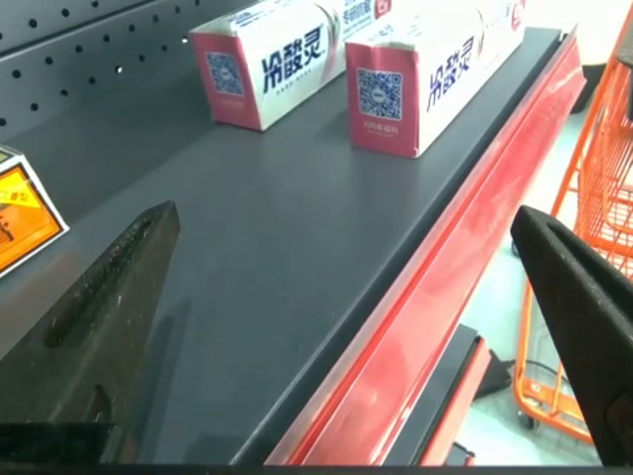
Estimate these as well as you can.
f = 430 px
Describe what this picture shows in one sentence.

A gripper's two dark fingers reach over a dark grey store shelf with a red front edge, holding two pink-and-white cartons and part of an orange package, with an orange shopping cart nearby.

How much further from the lens than the spot at pixel (x=578, y=292) is the spot at pixel (x=230, y=446)?

~0.037 m

I want to know how far the shelf board @ (x=284, y=264) is from the spot at pixel (x=296, y=314).

~0.028 m

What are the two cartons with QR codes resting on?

A dark grey shelf

How much depth separates the spot at pixel (x=425, y=222) from the spot at pixel (x=303, y=53)?

~0.091 m

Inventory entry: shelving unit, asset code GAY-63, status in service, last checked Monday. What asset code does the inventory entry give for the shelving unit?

GAY-63

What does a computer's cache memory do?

It keeps frequently used data close to the processor so it can be reached faster.

Range to the shelf board @ (x=284, y=264)?

~0.188 m

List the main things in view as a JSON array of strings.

["gripper fingers", "shelf", "pink-and-white cartons", "orange package", "perforated back panel", "orange shopping cart"]

